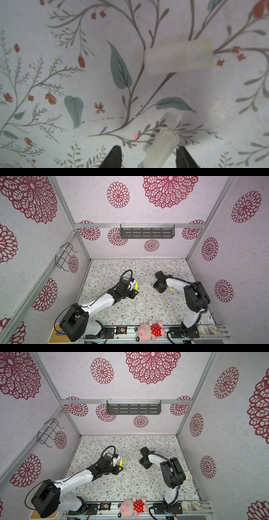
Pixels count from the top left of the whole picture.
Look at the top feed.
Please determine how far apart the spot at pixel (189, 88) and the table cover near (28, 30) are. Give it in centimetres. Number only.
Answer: 13.0
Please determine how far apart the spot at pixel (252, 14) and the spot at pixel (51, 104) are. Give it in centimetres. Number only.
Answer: 16.4
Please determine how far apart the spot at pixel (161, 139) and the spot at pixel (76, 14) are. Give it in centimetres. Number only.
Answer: 10.7
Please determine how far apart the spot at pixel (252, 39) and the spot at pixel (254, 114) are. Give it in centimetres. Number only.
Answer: 4.5
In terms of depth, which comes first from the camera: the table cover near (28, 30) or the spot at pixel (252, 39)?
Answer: spot at pixel (252, 39)
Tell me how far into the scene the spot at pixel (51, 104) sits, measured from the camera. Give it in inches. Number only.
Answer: 5.1
